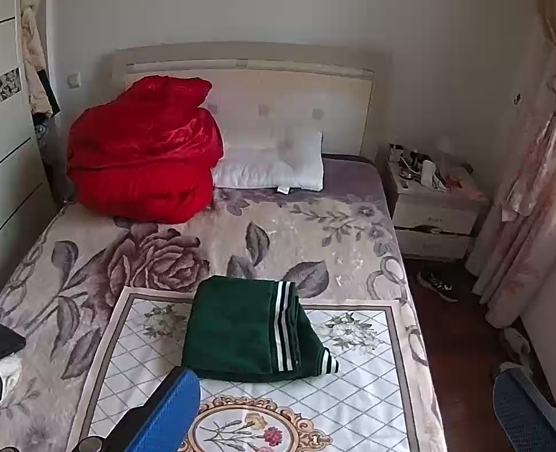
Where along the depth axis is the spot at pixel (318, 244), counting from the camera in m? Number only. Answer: 1.41
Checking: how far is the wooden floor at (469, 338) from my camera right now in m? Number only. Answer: 1.65
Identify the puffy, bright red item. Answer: A bundled-up quilt
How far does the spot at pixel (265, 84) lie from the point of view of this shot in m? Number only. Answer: 1.79
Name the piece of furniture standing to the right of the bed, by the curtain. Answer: A nightstand with drawers
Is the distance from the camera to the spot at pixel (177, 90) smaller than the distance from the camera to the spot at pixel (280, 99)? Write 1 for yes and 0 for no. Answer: 1
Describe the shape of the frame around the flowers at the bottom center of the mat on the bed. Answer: The frame around the flowers is oval.
